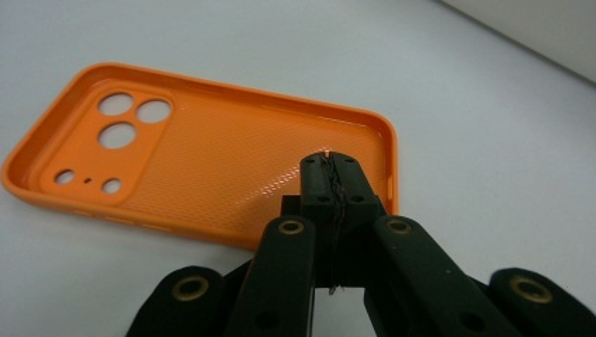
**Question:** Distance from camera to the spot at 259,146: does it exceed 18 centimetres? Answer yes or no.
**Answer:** no

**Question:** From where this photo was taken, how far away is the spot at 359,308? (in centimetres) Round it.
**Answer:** 11 centimetres

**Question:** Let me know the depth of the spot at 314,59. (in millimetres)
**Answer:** 182 millimetres

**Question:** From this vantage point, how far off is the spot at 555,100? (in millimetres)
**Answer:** 178 millimetres

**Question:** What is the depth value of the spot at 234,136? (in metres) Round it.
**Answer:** 0.14 metres

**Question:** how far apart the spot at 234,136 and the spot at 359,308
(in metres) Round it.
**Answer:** 0.09 metres

